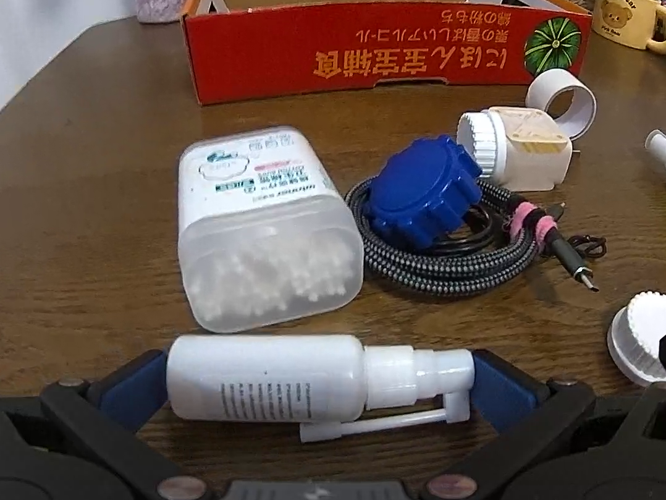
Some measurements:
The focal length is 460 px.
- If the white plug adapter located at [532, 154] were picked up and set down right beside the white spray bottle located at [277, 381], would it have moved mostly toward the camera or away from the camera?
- Toward the camera
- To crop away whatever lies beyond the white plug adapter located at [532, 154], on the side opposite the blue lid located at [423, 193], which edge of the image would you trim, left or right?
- Right
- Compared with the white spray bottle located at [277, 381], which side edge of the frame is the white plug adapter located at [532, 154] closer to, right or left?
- Right
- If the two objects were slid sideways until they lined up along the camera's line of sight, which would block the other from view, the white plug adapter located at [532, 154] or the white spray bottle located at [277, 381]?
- The white spray bottle
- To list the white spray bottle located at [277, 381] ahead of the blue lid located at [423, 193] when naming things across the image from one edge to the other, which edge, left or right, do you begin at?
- Left
